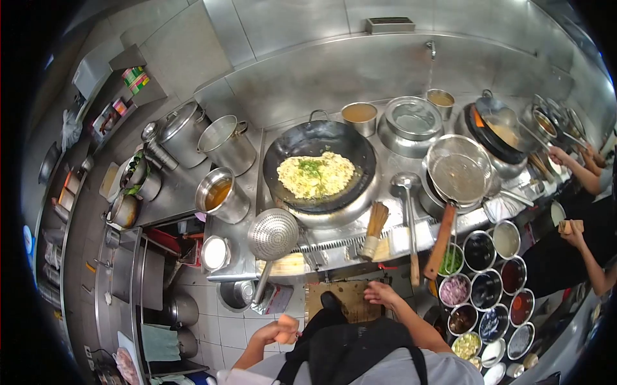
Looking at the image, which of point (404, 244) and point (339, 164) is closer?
point (404, 244)

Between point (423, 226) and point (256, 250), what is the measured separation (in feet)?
2.25

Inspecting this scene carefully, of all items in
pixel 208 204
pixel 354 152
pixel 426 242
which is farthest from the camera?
pixel 208 204

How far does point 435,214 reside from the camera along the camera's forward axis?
0.78m

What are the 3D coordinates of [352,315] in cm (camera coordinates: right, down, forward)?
(18.6, 92.3, 122.3)

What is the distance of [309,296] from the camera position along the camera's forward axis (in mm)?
1348

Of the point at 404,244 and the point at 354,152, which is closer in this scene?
the point at 404,244

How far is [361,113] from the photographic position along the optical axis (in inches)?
40.02

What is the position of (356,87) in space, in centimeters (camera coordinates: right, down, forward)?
(18.4, -63.8, 111.3)

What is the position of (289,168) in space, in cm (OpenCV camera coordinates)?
(-16.0, -8.8, 83.7)

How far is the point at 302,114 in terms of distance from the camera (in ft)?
4.09

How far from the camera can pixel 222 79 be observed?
84.5 centimetres

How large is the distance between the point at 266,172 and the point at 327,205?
29.1cm

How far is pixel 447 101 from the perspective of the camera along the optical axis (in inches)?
37.63

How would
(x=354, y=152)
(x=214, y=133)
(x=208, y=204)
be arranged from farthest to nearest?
(x=214, y=133) > (x=208, y=204) > (x=354, y=152)

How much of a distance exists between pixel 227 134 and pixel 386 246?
3.227ft

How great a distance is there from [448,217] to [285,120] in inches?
44.74

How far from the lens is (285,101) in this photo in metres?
1.11

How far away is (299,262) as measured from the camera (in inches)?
28.80

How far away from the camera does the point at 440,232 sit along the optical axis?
0.52m

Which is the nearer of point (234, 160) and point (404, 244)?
point (404, 244)

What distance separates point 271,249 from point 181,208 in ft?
2.08

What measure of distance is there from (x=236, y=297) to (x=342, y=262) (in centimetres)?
85.7
